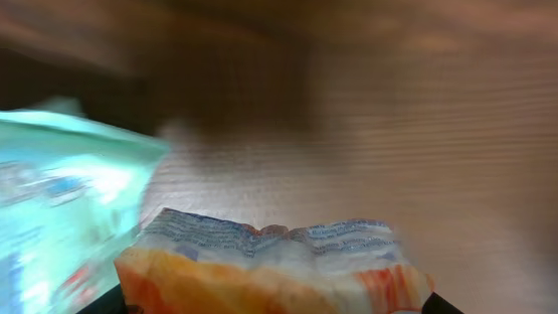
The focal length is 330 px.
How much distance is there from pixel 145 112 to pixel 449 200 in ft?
0.564

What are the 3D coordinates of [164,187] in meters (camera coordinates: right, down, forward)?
(-0.055, 0.015, 0.154)

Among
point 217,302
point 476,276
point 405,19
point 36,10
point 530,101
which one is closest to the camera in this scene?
point 217,302

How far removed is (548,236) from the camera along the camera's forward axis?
0.218m

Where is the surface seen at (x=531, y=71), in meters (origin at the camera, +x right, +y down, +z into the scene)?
(0.134, -0.045, 0.177)

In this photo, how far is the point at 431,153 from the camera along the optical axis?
18.0 centimetres

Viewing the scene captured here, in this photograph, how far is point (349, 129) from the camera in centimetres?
16.5

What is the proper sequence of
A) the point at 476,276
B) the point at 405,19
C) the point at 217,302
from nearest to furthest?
the point at 217,302 → the point at 405,19 → the point at 476,276

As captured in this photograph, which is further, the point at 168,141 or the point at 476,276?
the point at 476,276

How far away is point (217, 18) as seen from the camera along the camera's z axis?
138 millimetres

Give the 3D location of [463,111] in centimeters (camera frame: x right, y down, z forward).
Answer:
(9.8, -2.4, 17.6)

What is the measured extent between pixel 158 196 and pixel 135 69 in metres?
0.059

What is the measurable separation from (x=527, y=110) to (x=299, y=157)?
131 millimetres

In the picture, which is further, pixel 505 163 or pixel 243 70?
pixel 505 163

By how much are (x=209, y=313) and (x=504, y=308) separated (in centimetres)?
25.3

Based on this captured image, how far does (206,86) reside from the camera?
5.69 inches

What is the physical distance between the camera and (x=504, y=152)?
0.190m

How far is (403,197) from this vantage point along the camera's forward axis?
184 mm

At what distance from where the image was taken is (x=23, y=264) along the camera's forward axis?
0.445 ft

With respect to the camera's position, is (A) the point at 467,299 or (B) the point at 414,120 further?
(A) the point at 467,299

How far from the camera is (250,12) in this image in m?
0.140

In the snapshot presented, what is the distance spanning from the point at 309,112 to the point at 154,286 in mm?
112

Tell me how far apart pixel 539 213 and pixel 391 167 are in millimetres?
114
